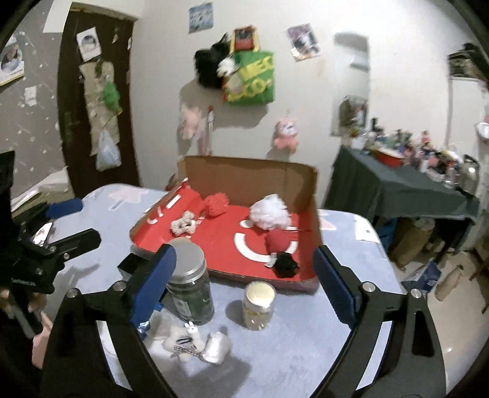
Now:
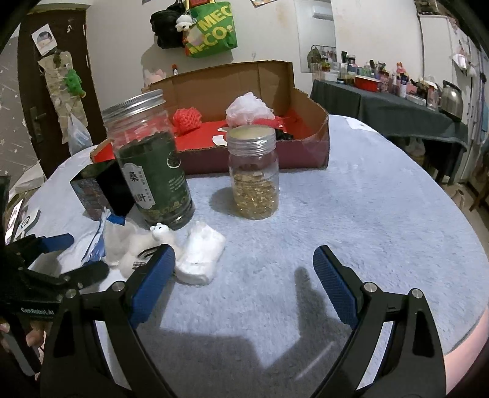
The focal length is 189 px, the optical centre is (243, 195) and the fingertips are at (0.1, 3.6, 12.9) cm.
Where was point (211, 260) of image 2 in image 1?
[222, 355]
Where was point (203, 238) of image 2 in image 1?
[219, 343]
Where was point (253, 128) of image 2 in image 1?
[263, 289]
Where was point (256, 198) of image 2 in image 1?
[255, 321]
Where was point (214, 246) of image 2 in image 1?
[225, 348]
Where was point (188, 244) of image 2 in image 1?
[210, 344]
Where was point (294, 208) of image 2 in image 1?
[279, 328]
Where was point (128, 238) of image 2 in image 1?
[169, 328]
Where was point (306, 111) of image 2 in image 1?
[314, 232]
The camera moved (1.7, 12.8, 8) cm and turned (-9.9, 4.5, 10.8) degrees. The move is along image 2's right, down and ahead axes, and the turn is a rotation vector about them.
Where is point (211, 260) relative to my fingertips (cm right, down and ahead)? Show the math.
In image 1: (222, 355)
Lens distortion: too large to triangulate
Depth: about 12.9 cm
Right of the camera: about -2.2 cm
Down from the camera: about 4.6 cm
Offset = (right, down, depth) - fingertips = (-2.2, 4.6, 12.9) - (0.1, 3.6, 12.9) = (-2.3, 1.0, 0.0) cm
Is that point where the fingertips would close? maybe
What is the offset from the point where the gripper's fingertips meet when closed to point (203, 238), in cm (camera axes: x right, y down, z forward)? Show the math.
In image 1: (219, 343)
Lens distortion: too large to triangulate
Depth: about 13.9 cm
Right of the camera = (x - centre x) * depth / focal length = (203 - 243) * 13.9 / 189 = -2.9 cm
Down from the camera = (y - centre y) * depth / focal length = (238 - 195) * 13.9 / 189 = 3.2 cm
Offset = (right, down, depth) - fingertips = (-2.9, 3.2, 13.9) - (0.1, 3.6, 12.9) = (-3.0, -0.4, 1.0) cm
Is that point where the fingertips would close? maybe
